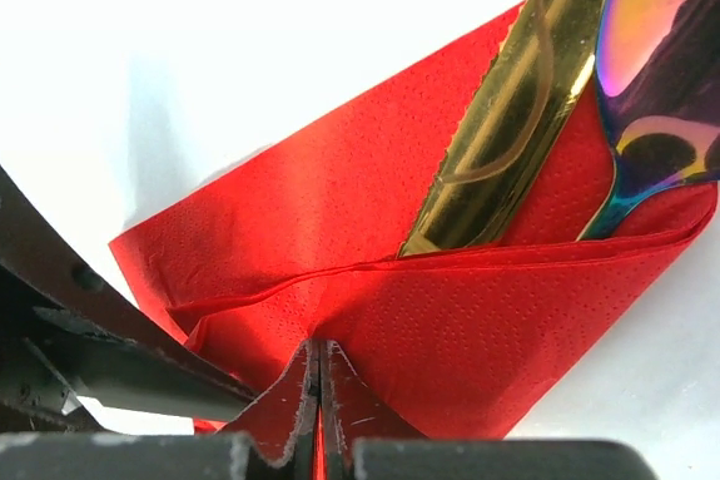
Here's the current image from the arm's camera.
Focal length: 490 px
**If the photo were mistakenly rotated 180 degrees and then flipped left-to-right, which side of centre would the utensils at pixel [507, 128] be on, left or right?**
Right

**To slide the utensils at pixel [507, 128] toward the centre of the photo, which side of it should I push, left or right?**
Right

